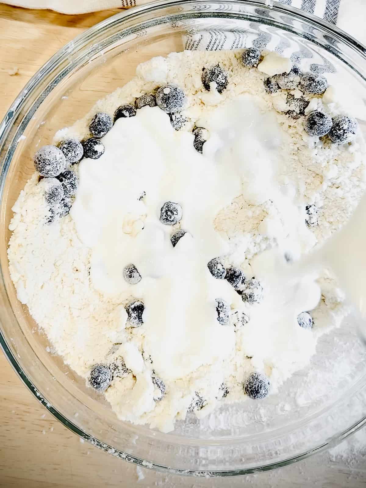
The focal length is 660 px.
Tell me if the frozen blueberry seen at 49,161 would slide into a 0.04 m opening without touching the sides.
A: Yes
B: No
A
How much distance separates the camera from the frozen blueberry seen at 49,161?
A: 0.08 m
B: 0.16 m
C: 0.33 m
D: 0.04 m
C
